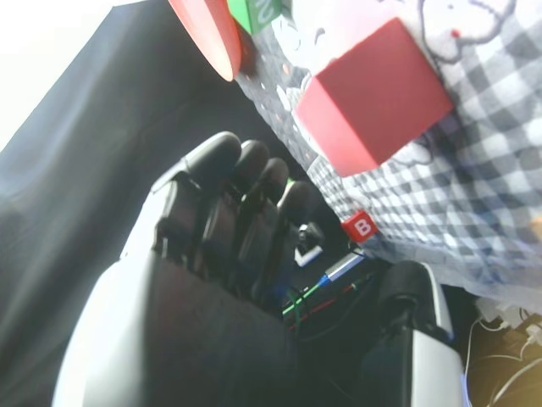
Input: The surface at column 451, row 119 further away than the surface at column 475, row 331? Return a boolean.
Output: False
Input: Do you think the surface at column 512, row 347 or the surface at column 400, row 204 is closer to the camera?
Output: The surface at column 400, row 204
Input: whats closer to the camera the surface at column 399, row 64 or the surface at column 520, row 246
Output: The surface at column 399, row 64
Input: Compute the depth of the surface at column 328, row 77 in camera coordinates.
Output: 11.7 centimetres
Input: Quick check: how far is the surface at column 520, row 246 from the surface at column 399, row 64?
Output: 11.0 centimetres
